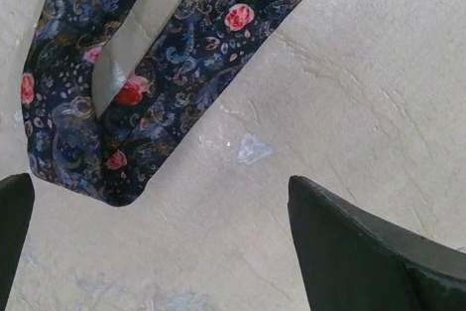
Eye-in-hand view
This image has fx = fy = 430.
Q1. Can you see if the fabric seen at x=99, y=155 is left of the fingertips? Write 1 for yes and 0 for no.
A1. 1

Q2. Looking down the gripper's axis, how far ahead of the tips is the fabric seen at x=99, y=155? A rough figure will do. Tell me briefly.
A2. 3 centimetres ahead.

